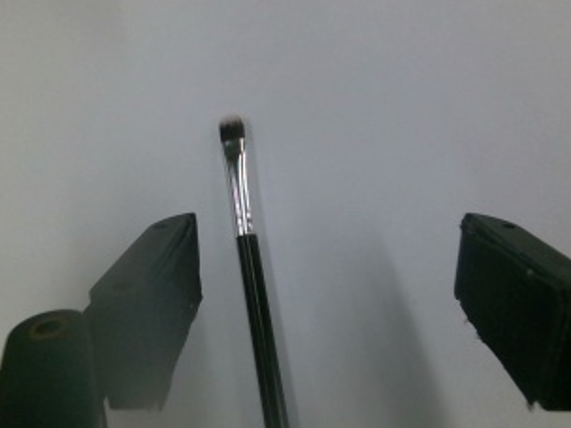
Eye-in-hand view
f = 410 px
Input: From where this photo was taken, how far away is the spot at pixel (270, 400)? Reply in plain English.
Output: 13 cm.
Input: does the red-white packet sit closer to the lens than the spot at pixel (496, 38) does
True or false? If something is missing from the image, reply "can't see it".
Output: can't see it
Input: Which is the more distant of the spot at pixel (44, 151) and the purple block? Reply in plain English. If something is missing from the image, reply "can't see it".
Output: can't see it
Input: Point to the slim makeup brush, then give the depth in cm. If something is missing from the image, reply "can't see it".
Output: (247, 272), 14 cm
